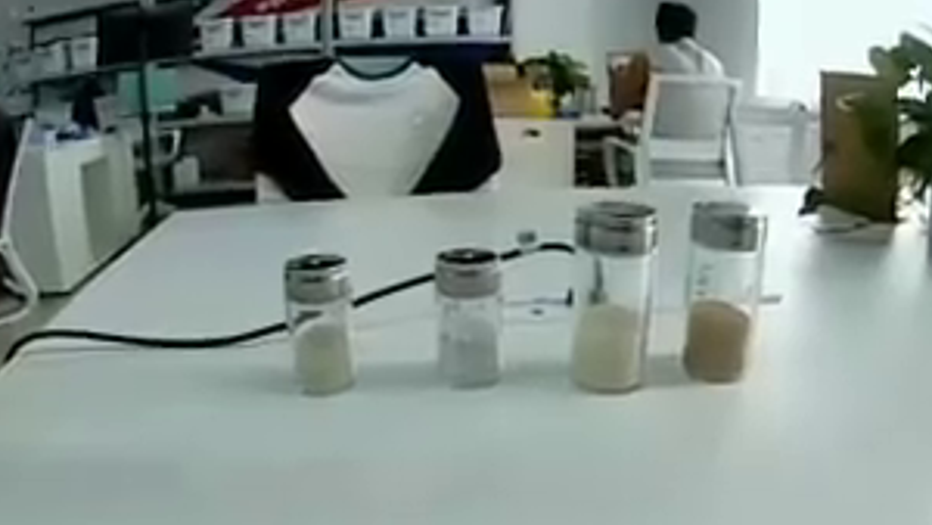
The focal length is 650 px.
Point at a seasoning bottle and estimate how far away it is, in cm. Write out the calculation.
Location: (616, 231)
Opposite edges: (609, 393), (617, 204)
Span in the image = √((617 - 609)² + (393 - 204)²) = 189 px
True span ≈ 13.1 cm
Distance from the camera = focal length · true span / span in the image = 650 · 13.1 / 189 = 45.1 cm
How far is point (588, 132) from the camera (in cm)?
311.2
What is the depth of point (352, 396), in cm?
44.5
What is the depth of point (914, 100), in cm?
83.4
